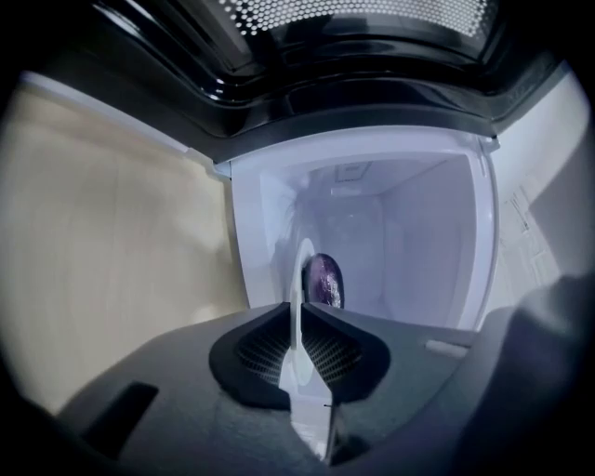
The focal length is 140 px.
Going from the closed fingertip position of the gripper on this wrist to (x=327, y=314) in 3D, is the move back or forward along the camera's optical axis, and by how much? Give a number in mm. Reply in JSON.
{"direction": "back", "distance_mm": 30}

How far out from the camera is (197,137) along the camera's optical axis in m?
0.074

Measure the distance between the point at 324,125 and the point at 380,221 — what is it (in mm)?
304

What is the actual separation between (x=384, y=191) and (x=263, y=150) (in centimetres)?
29.0

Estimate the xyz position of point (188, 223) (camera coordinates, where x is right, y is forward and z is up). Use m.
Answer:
(-0.089, 0.097, 0.010)

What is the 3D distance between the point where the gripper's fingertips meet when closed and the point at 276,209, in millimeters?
93

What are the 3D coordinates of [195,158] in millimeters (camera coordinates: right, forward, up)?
(-89, 98, 67)

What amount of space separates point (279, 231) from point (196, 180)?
94 mm

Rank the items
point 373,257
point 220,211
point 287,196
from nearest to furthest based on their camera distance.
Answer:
point 220,211
point 287,196
point 373,257

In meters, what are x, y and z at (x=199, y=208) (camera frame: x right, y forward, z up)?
(-0.086, 0.108, 0.023)

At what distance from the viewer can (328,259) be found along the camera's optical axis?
149 mm

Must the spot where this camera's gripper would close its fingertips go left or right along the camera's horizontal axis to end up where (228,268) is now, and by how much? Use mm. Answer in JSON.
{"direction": "left", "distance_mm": 79}

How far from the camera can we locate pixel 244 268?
12.8cm

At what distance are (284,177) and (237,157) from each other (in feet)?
0.159

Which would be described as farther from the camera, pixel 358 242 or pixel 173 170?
pixel 358 242

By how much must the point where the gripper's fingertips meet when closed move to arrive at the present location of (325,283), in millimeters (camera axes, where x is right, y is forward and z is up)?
(22, 33, 3)

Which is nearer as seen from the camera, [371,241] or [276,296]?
[276,296]

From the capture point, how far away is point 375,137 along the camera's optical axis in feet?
0.280

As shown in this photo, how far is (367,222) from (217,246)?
1.080 feet

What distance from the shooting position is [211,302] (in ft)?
0.361

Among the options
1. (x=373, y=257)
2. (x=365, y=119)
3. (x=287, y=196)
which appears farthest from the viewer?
(x=373, y=257)

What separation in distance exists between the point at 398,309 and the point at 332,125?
0.333 meters

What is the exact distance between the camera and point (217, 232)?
0.125 m

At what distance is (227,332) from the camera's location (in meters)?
0.061

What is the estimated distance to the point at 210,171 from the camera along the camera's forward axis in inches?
4.65

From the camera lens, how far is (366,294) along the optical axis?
33.2cm

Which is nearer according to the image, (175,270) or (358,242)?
(175,270)
